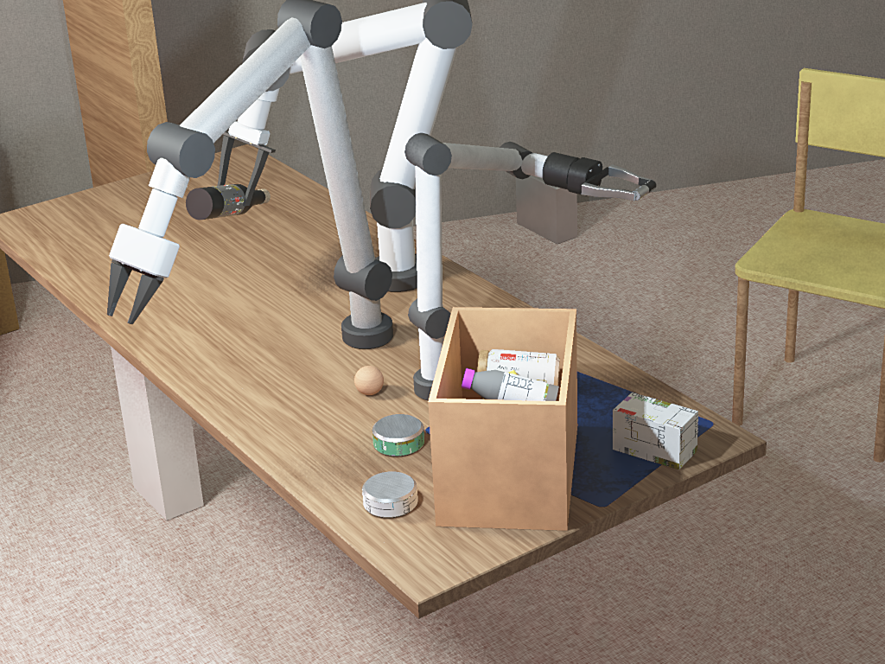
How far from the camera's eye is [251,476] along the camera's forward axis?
13.545ft

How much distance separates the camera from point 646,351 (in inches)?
181.42

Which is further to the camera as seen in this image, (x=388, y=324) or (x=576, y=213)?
(x=576, y=213)

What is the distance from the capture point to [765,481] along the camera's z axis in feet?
13.12

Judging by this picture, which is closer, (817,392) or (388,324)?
(388,324)

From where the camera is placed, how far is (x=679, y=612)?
11.684 feet

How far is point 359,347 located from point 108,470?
4.797 feet

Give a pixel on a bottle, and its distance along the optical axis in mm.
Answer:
[222,201], 3029 mm

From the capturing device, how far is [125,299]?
10.461 ft

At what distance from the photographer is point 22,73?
4902 millimetres

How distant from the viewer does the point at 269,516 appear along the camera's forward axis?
3.97 metres

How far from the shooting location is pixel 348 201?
281.8cm

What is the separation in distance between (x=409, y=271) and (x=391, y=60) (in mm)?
2143

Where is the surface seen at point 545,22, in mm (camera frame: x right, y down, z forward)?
(335, -1005, 5226)

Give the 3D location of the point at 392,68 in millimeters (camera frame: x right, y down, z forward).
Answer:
(-160, -845, 5175)

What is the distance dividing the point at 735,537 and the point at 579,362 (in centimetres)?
110.8

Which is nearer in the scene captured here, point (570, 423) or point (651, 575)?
point (570, 423)

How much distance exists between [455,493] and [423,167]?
533 millimetres
